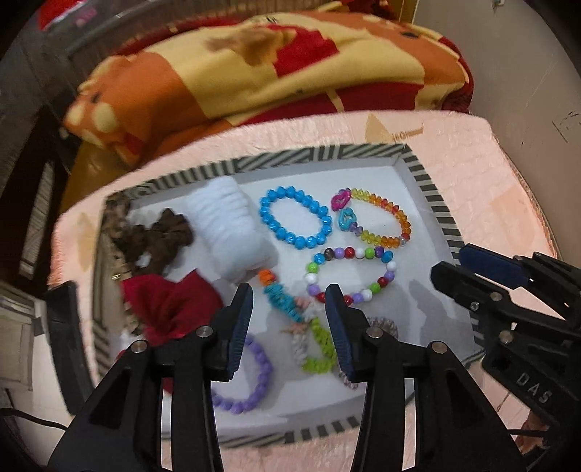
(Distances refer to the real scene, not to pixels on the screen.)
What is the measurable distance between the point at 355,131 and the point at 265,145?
0.107 m

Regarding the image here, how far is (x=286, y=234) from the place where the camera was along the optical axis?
7.41 inches

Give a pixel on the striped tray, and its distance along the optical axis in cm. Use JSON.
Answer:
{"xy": [425, 182], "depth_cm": 19.0}

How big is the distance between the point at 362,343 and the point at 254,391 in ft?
0.369

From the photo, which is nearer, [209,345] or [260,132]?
[209,345]

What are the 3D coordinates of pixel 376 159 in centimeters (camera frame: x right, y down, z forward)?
(9.6, -8.5, 21.9)

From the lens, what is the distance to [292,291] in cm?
17.6

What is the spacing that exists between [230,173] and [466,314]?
0.849 feet

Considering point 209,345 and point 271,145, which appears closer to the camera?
point 209,345

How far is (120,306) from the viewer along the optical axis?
15.4 cm

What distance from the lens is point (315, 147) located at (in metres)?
0.193

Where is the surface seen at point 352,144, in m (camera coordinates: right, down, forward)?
(0.062, -0.089, 0.196)

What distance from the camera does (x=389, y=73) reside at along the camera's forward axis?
0.200 meters

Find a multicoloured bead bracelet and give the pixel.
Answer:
[350,274]

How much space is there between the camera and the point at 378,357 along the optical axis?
0.063 metres

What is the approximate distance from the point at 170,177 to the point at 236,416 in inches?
8.51

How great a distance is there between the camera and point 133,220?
19.8 centimetres

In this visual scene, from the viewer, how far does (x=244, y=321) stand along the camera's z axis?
9.6cm

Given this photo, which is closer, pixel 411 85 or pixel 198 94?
pixel 198 94
